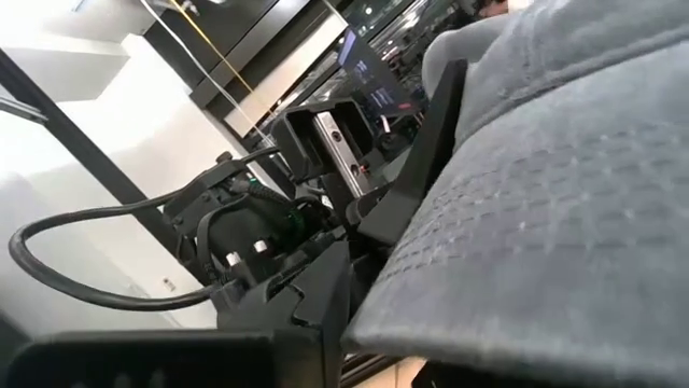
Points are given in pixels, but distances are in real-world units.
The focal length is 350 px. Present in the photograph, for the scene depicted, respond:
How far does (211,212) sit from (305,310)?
179mm

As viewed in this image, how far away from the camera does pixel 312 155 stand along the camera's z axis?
18.7 centimetres

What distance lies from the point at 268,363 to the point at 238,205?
0.671 feet

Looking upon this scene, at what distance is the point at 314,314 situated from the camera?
0.062m

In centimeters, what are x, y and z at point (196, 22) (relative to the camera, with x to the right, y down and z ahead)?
(-117.2, -130.5, 260.0)

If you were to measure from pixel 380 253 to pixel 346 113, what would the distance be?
8.5 cm

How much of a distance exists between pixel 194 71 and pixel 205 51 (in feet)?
0.601

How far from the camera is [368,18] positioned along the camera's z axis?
102.88 inches

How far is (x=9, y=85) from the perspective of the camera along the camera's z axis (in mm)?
516

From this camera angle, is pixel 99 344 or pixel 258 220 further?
pixel 258 220

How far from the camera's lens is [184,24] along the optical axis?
2.620 meters

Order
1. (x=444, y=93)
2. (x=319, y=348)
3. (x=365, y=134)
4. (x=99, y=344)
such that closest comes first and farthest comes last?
(x=99, y=344) → (x=319, y=348) → (x=444, y=93) → (x=365, y=134)

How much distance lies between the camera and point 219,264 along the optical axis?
22.5cm

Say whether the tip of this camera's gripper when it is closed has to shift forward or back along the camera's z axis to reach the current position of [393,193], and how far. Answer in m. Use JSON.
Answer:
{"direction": "forward", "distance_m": 0.044}

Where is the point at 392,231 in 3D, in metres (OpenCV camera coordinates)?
(0.017, 0.015, 0.151)

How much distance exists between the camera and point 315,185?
0.657ft

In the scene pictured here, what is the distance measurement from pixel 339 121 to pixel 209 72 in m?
2.912

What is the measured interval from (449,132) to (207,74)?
2.980m

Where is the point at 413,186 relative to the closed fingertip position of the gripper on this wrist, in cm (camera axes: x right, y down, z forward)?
(1.5, -2.2, 3.7)

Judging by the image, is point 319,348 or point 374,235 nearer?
point 319,348

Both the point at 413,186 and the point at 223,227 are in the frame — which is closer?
the point at 413,186

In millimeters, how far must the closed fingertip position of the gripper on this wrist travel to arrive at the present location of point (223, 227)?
149

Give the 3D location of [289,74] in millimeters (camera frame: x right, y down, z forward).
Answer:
(-501, -955, 2747)

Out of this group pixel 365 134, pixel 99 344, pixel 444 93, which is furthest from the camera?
pixel 365 134

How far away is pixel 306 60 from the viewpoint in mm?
2714

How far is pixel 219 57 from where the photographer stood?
2.687m
